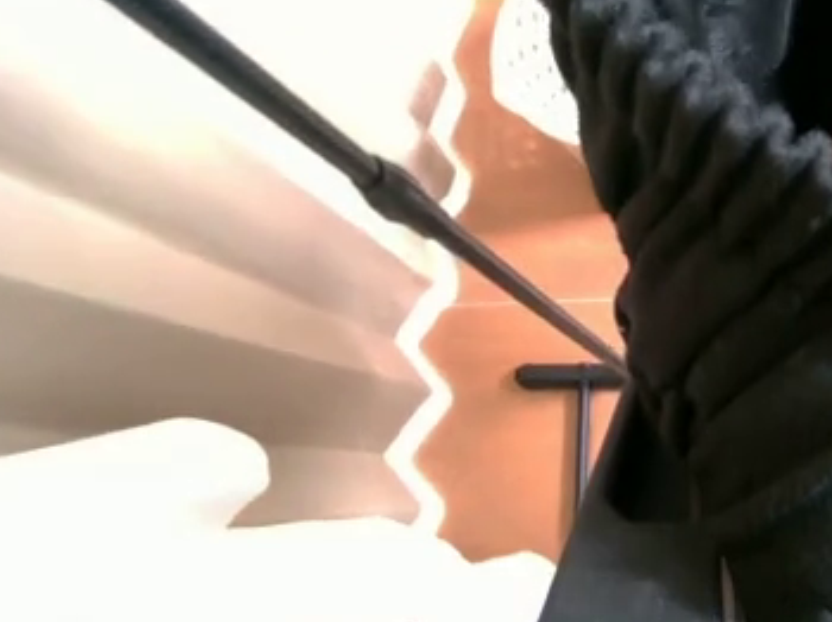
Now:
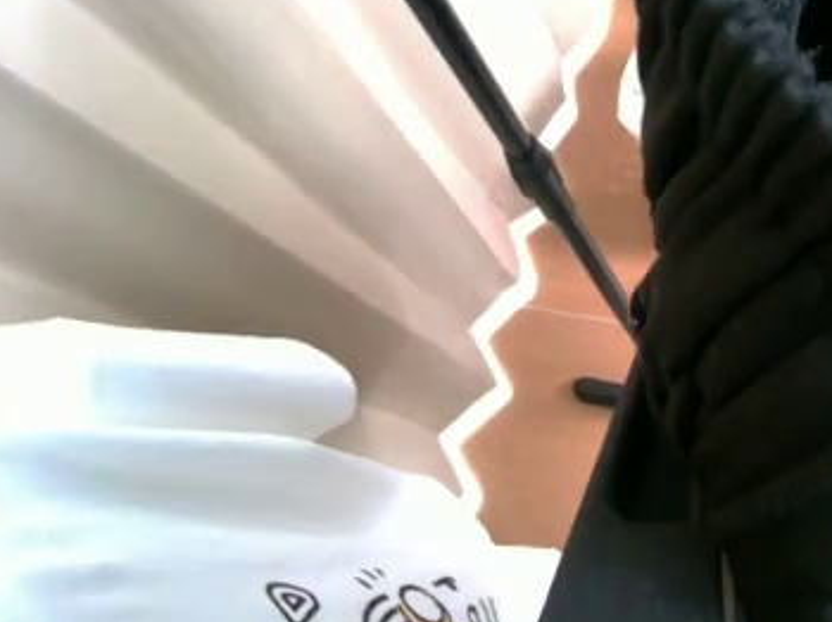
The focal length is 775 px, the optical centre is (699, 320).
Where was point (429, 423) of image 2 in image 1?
[369, 446]
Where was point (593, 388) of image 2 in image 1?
[536, 373]
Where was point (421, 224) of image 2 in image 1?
[310, 249]
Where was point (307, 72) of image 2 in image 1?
[133, 118]
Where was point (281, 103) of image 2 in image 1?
[111, 158]
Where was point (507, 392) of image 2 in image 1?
[447, 395]
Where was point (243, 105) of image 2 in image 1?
[66, 171]
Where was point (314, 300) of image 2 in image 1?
[210, 356]
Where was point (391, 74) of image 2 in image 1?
[232, 99]
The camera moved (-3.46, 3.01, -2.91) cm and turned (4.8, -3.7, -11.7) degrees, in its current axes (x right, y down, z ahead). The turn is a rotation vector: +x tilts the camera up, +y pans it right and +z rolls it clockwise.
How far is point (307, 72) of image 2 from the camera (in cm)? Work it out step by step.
Match in image 1: (133, 118)
Lens distortion: too large to triangulate
Estimated depth: about 79.6 cm
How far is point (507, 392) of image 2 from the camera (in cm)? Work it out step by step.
Match in image 1: (447, 395)
Lens distortion: small
Corrected for the turn = (447, 395) rotated by (-4.8, 3.7, 11.7) degrees = (483, 411)
Disparity in x = 483 - 507 = -24 px
Pixels from centre = 483 - 699 = -216 px
Depth = (focal length * move right - pixels from centre * move ahead) / disparity = (775 * (-3.46) - (-216) * (-2.91)) / (-24) = (-2681.5 - 628.56) / (-24) = -3310.06 / (-24) = 137.9 cm
